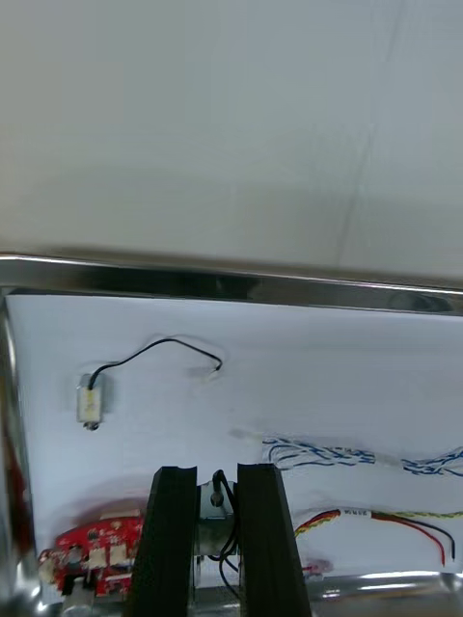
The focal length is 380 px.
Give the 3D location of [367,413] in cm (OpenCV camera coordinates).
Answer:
(8.1, 6.4, 21.1)

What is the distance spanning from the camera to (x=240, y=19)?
133mm

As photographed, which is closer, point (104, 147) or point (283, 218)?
point (104, 147)

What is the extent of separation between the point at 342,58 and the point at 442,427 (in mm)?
206

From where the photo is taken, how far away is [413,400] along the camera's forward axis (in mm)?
212

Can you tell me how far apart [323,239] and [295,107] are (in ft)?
0.183

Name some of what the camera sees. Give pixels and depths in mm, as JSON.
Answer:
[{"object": "table", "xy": [232, 124], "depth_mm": 146}]

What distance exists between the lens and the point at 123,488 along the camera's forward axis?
20.7 centimetres

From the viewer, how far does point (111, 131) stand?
14.1cm

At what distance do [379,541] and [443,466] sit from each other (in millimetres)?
73

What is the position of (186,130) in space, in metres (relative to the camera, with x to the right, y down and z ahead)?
(-0.014, -0.064, 0.144)

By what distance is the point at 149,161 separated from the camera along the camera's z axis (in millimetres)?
147

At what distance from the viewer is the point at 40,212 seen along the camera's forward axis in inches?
5.83

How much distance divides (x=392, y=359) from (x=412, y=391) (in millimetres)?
28

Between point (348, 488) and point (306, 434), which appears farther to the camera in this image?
point (348, 488)

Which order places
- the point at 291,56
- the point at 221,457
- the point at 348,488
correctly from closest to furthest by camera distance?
the point at 291,56
the point at 221,457
the point at 348,488

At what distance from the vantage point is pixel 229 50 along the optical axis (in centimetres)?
13.6

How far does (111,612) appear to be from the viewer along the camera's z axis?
0.238m
